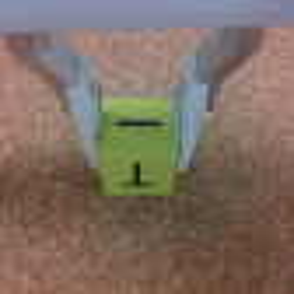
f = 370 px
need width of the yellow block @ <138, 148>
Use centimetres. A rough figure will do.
3 centimeters

